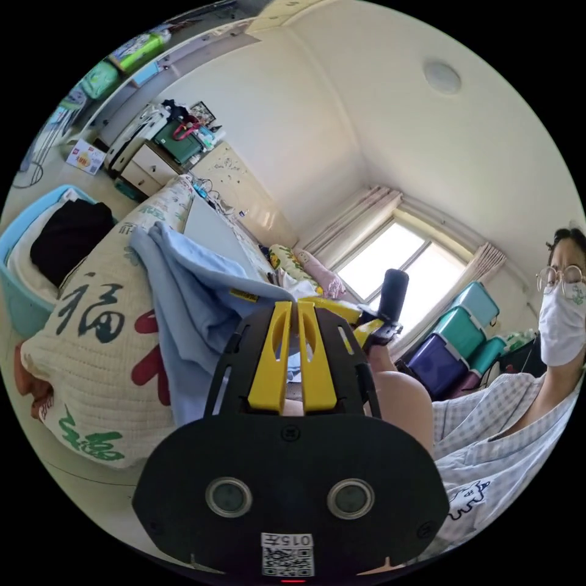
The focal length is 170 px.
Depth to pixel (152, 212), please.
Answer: 0.36 metres.
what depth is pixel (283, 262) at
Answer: 2.00 metres.
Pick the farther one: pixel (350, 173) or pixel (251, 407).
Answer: Pixel (350, 173).
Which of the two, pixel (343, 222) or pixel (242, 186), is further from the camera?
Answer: Pixel (343, 222).
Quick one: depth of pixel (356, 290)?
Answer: 2.44 metres.
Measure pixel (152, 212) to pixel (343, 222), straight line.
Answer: 2.74 metres.
